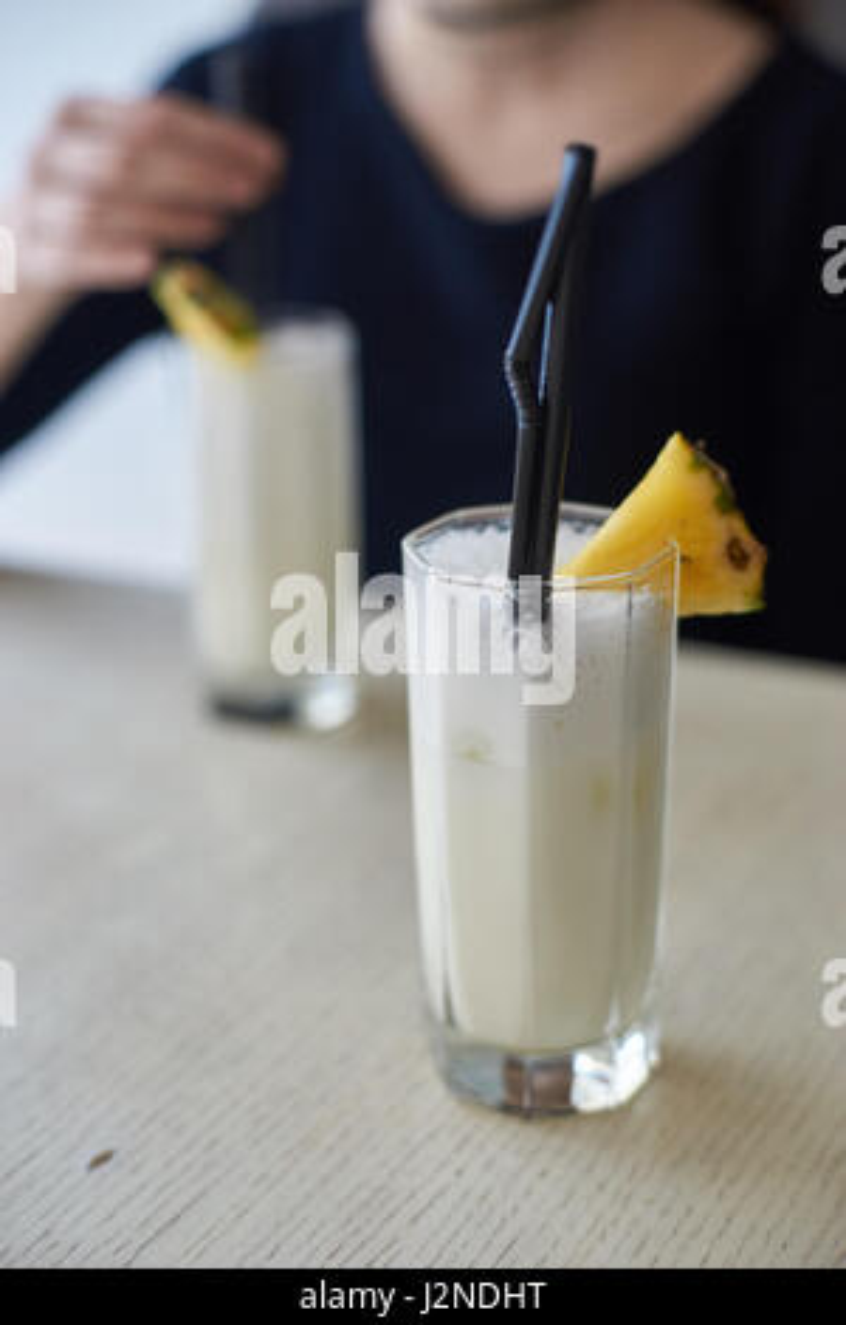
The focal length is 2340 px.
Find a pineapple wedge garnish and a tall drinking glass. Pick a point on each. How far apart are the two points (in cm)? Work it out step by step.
Pineapple wedge garnish: pixel (692, 528), depth ~ 56.5 cm
Tall drinking glass: pixel (540, 816), depth ~ 57.5 cm
Gap in the image plane ~ 7.9 cm
Depth gap = 57.5 - 56.5 = 1.0 cm
Total distance = sqrt(gap in the image plane**2 + depth gap**2) = sqrt(7.9**2 + 1.0**2) = 8.0 cm
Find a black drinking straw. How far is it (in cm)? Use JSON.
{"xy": [545, 370], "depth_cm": 54.4}
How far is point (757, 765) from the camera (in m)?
0.784
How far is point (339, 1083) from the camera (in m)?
0.609
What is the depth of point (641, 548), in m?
0.562
